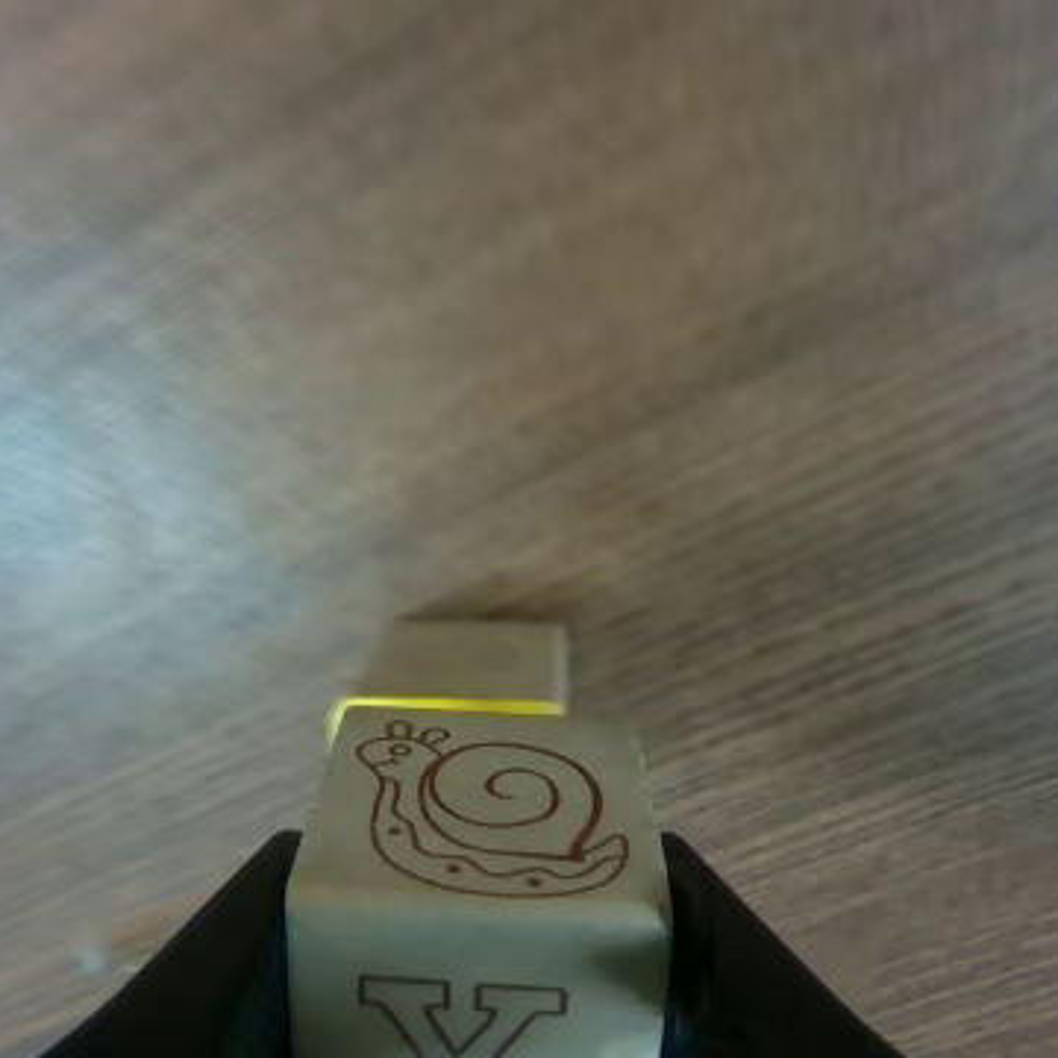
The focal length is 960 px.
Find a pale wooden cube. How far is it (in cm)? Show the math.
Location: (477, 897)
Edges: (292, 883), (665, 883)
Apparent size = 665 - 292 = 373 px
Actual size ≈ 3.0 cm
Depth = focal length * actual size / apparent size = 960 * 3.0 / 373 = 7.7 cm
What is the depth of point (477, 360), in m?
0.144
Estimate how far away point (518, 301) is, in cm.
14.1
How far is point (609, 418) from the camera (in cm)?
14.3
